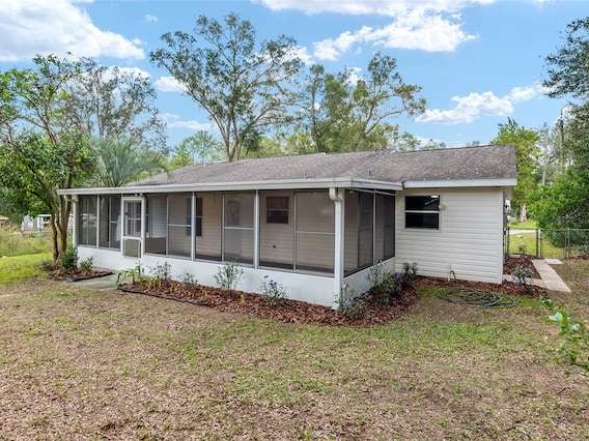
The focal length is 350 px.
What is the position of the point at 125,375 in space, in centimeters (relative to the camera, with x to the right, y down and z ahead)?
(-186, 171, 384)

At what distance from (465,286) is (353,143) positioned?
739 inches

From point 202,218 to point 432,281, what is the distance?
629 cm

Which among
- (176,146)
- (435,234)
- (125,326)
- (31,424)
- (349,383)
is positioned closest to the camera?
(31,424)

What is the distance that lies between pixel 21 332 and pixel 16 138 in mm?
6783

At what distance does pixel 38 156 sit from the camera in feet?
29.8

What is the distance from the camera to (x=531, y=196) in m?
17.9

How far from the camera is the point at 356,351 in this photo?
4576 millimetres

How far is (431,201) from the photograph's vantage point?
883 centimetres

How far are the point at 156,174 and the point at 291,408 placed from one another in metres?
13.1

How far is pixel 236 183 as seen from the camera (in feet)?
23.1

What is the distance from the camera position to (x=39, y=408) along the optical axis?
3.16 meters

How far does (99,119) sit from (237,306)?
19.1m

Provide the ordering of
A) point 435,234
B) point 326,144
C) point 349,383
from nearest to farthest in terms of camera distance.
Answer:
point 349,383
point 435,234
point 326,144

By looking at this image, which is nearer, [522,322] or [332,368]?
[332,368]

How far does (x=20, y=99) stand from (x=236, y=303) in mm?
8516

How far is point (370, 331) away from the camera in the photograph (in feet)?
17.5

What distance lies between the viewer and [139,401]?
3.31 m

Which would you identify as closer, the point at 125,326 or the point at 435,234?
the point at 125,326

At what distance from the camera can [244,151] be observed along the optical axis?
1095 inches

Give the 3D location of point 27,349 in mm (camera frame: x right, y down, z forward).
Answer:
(-3510, 1695, 4527)

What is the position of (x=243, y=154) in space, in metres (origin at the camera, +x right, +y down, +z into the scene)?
(-4.08, -5.22, 27.85)

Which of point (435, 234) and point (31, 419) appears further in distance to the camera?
point (435, 234)
